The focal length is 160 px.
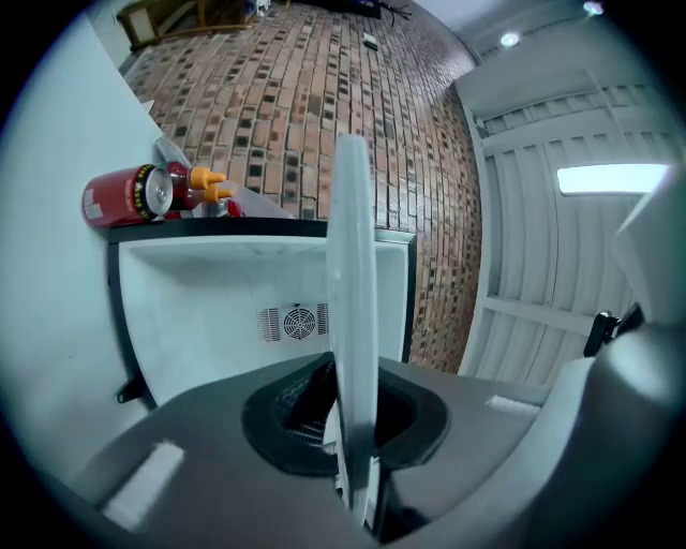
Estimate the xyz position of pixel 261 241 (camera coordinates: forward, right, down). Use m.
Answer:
(0.171, -0.094, -0.037)

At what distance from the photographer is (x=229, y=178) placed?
0.399 meters

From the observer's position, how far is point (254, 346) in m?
0.349

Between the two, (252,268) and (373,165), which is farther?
(373,165)

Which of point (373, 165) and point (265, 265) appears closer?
point (265, 265)

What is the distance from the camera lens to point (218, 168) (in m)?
0.376

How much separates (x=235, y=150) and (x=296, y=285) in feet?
1.598

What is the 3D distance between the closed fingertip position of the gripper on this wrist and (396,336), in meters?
0.192

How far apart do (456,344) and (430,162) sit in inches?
52.93

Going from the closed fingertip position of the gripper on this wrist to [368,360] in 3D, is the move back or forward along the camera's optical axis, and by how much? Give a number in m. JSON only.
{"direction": "back", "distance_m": 0.054}

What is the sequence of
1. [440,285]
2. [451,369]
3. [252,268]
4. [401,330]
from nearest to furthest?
1. [401,330]
2. [252,268]
3. [440,285]
4. [451,369]

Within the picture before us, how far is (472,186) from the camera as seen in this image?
3.172 ft

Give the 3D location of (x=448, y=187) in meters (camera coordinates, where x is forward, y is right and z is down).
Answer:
(0.825, 0.655, -0.541)

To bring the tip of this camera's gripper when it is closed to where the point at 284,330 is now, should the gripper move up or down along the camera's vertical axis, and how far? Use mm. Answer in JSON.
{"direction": "down", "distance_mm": 90}

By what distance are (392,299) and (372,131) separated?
2.443ft

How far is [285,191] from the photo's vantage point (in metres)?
0.476

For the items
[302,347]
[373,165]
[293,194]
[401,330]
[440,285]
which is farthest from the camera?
[440,285]

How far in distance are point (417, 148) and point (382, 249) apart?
0.839 m

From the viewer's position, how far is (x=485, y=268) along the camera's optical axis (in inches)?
46.47

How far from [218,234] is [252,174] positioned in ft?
1.376

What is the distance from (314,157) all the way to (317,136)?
93 millimetres

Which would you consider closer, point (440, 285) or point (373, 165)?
point (373, 165)

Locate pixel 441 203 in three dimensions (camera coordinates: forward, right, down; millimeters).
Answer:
(801, 564, -409)

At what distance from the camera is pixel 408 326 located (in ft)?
0.890

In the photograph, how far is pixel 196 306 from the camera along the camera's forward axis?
0.280 m

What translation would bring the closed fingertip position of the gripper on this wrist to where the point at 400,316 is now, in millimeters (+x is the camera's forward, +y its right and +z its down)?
(156, 92, 21)

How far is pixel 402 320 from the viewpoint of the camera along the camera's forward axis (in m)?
0.263
